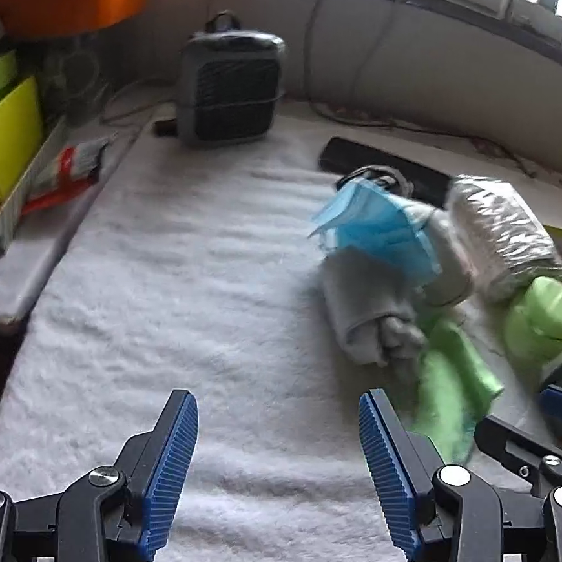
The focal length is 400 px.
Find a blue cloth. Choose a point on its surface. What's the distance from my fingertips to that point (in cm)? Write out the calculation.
Where the fingertips would meet: at (274, 400), depth ~ 13.1 cm
Blue cloth: at (360, 217), depth ~ 25.2 cm
Forward = object depth - fingertip depth = 25.2 - 13.1 = 12.1 cm
Right of the fingertips ~ 5.6 cm
Down from the fingertips ~ -8.6 cm
Straight-line distance = sqrt(forward**2 + right**2 + down**2) = sqrt(12.1**2 + 5.6**2 + (-8.6)**2) = 15.9 cm
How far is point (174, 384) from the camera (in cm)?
23.6
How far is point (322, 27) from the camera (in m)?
0.495
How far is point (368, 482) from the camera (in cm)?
20.8
